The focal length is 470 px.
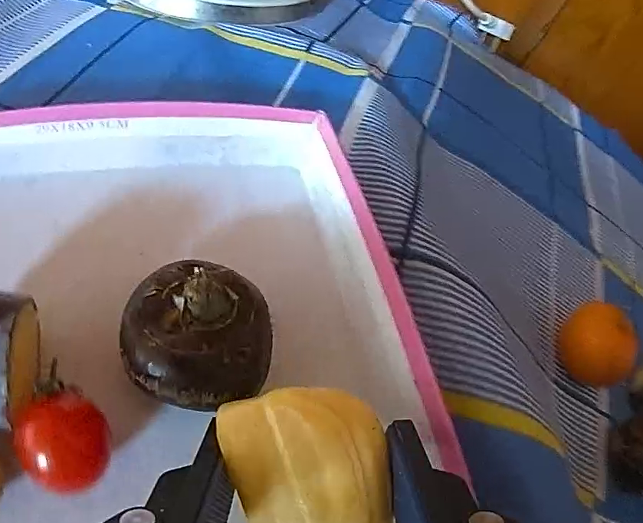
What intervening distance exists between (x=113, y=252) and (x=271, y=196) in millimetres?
65

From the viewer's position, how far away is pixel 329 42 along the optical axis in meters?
0.281

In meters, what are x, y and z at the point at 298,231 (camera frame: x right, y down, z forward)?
(-0.009, -0.011, 0.177)

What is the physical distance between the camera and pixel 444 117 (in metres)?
0.265

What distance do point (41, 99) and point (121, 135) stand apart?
0.068 m

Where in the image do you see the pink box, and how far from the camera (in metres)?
(375, 241), 0.151 metres

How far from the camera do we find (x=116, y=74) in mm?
202

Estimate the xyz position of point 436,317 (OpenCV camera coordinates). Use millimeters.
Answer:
(40, 19, 159)

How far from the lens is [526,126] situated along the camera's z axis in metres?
0.312

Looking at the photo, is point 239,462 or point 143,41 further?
point 143,41

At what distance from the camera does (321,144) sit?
17.4 cm

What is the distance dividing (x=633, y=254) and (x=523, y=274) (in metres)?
0.139

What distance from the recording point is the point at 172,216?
16.4 centimetres

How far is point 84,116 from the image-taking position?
0.145 m

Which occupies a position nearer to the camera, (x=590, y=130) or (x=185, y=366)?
(x=185, y=366)

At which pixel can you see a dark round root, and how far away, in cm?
(195, 333), 11.8 cm

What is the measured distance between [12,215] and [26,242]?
1.4 cm

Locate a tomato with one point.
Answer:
(61, 441)

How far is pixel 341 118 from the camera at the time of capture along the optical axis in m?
0.215

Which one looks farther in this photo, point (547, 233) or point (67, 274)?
point (547, 233)
